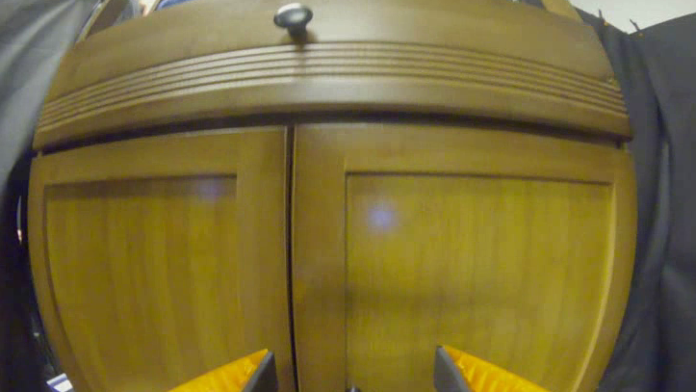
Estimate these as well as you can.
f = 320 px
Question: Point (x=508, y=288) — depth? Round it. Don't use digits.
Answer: seventeen centimetres

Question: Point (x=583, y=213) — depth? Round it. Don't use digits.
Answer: seventeen centimetres

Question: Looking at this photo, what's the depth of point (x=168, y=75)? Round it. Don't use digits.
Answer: eighteen centimetres

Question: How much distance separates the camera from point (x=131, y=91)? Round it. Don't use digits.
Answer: eighteen centimetres

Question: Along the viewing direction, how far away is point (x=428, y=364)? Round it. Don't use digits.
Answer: seventeen centimetres

